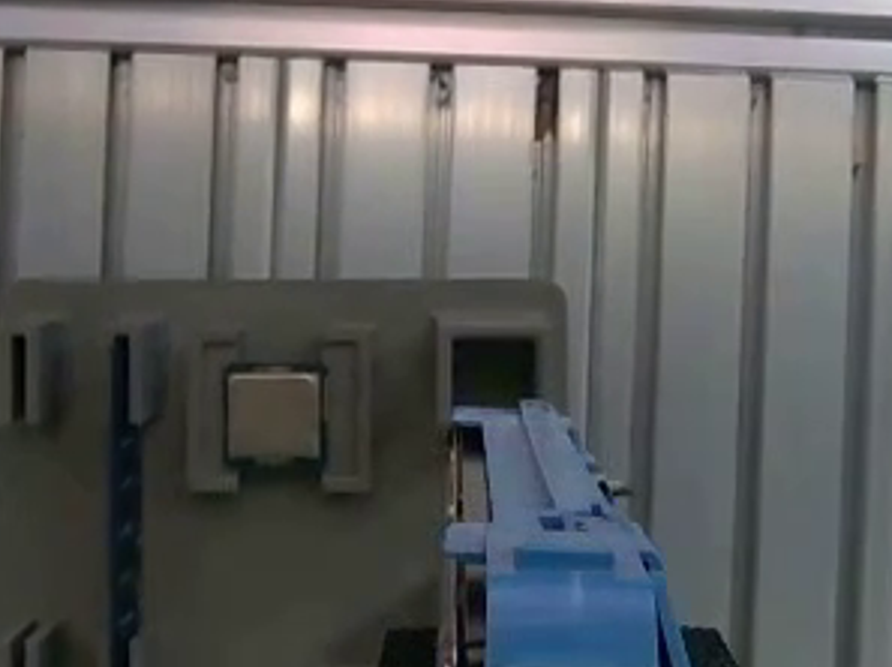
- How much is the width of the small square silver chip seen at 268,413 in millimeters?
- 34 millimeters
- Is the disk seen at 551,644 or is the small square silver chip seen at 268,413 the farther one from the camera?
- The small square silver chip
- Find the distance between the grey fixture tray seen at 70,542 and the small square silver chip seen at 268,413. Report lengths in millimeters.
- 89 millimeters
